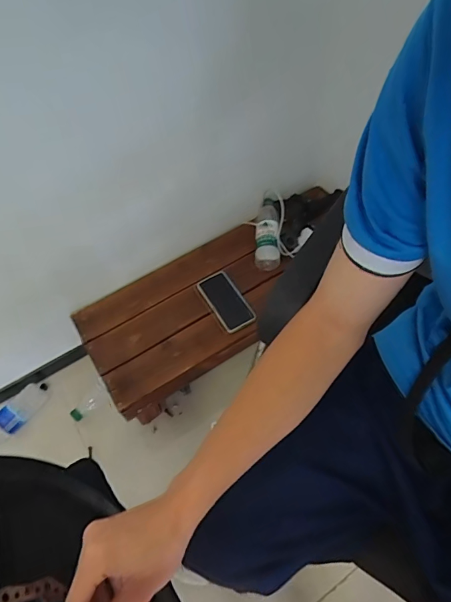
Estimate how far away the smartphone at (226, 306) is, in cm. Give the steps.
Edges: (209, 276), (243, 327)
Physical size parallel to the image plane ≈ 15.2 cm
Apparent size = √((243 − 209)² + (327 − 276)²) = 61 px
Focal length ≈ 410 px
Distance = focal length × physical size / apparent size = 410 × 15.2 / 61 = 102.2 cm
